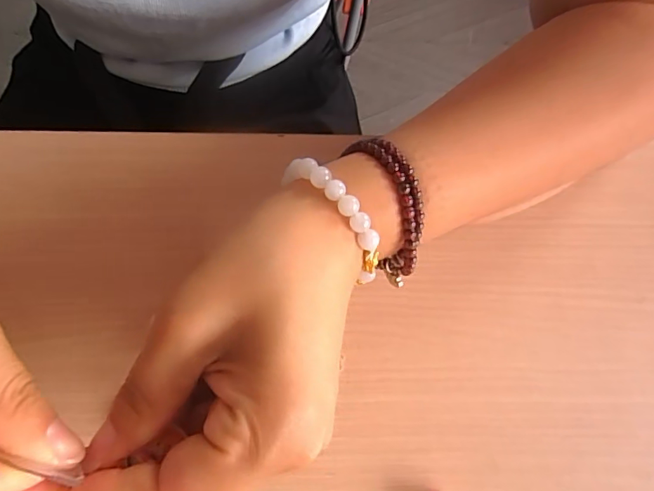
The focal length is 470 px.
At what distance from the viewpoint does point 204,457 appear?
126mm

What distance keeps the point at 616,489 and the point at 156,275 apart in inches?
8.89

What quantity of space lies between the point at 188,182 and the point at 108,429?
0.412 feet

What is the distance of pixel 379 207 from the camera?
0.564ft

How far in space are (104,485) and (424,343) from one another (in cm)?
15.1

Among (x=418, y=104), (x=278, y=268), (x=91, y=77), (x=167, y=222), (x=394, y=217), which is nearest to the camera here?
(x=278, y=268)

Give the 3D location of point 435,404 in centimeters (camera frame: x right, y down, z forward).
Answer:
(4.6, 7.1, 22.6)

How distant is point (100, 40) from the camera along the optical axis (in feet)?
1.071

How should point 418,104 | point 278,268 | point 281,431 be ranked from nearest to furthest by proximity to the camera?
1. point 281,431
2. point 278,268
3. point 418,104

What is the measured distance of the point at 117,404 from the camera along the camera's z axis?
0.145 metres

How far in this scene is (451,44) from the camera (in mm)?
1253

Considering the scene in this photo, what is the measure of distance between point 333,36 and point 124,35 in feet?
0.871

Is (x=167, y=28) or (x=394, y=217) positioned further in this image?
(x=167, y=28)

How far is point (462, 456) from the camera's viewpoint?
0.727ft

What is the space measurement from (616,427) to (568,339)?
0.133 feet

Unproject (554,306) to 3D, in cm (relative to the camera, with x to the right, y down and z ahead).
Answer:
(10.7, 2.9, 25.0)

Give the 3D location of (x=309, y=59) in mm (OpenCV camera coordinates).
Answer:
(-20, -190, 467)

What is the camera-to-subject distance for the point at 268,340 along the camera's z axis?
0.136m

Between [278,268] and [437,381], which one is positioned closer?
[278,268]

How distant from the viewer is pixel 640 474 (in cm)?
23.7

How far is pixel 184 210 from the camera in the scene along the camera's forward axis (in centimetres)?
22.8

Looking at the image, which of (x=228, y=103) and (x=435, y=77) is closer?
(x=228, y=103)

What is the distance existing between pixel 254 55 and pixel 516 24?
1.120 meters
